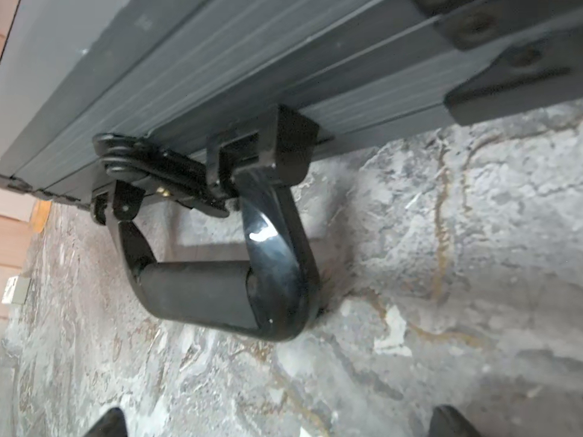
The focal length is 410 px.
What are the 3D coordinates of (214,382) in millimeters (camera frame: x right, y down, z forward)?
(-35, 67, 179)

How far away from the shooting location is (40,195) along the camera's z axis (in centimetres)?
25.4

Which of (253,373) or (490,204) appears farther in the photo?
(253,373)

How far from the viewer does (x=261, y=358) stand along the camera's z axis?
0.528 ft

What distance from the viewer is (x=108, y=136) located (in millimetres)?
147

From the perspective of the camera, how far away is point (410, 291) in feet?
0.394

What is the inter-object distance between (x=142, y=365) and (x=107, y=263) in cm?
11.2

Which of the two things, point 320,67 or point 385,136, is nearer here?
point 320,67

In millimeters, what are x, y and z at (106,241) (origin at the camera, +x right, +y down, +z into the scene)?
(-154, 17, 331)

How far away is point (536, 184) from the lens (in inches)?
3.98

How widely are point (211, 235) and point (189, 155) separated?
2.27 inches

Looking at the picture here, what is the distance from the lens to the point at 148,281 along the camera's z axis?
194 mm

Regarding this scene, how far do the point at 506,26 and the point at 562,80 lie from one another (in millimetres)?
22

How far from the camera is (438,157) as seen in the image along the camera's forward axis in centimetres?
12.3

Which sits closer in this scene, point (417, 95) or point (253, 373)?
point (417, 95)

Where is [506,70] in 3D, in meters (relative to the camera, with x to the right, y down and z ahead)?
(0.047, -0.030, 0.087)

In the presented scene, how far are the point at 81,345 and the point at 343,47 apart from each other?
31.3cm

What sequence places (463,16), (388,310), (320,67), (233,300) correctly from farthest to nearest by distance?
(233,300) → (388,310) → (320,67) → (463,16)

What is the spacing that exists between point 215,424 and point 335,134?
4.82 inches

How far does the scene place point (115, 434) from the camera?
0.287 ft

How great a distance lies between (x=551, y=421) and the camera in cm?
8.9

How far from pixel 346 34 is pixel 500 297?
0.229 feet

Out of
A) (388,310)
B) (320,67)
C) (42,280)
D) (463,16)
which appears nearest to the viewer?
(463,16)
